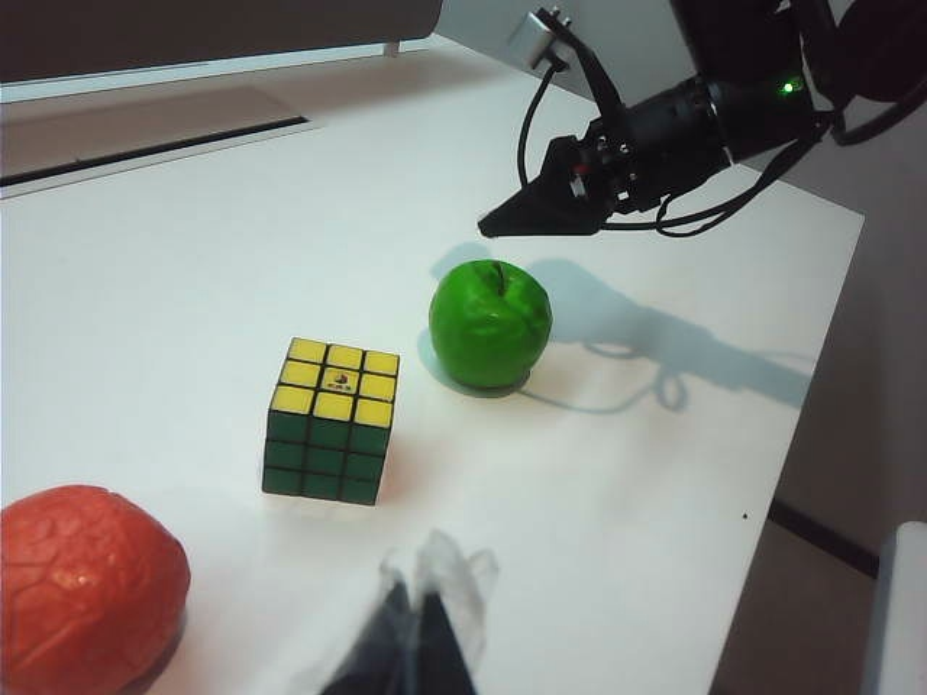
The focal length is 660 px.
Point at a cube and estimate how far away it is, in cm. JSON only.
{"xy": [329, 416], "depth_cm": 30.4}
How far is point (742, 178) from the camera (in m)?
0.911
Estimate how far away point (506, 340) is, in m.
0.397
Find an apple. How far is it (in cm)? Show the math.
Location: (490, 317)
Edge pixels: (476, 386), (501, 263)
Apparent size = √((501 - 476)² + (386 - 263)²) = 126 px
Actual size ≈ 8.1 cm
Distance from the camera = focal length × actual size / apparent size = 660 × 8.1 / 126 = 42.4 cm
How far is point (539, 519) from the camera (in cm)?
36.1
